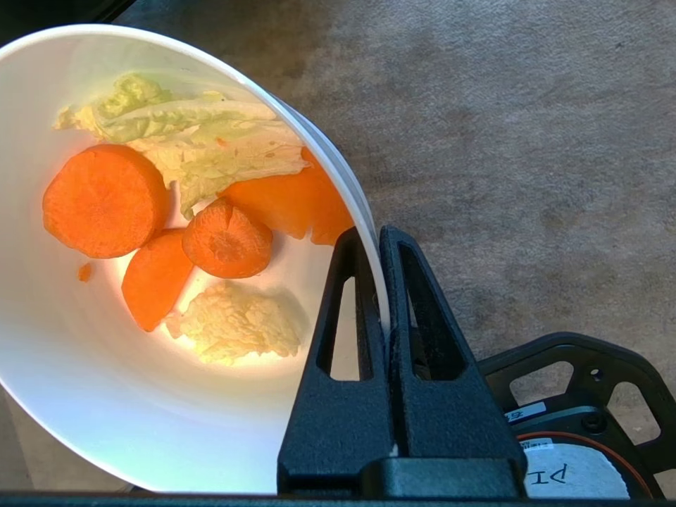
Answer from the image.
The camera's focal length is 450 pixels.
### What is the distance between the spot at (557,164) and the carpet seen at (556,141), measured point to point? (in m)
0.035 m.

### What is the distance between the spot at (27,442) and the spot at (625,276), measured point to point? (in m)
1.292 m.

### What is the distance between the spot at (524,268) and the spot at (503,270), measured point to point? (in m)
0.035 m.

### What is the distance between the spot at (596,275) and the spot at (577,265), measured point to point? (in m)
0.036 m.

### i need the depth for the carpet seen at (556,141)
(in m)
0.698 m.

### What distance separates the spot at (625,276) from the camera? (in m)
0.726 m.

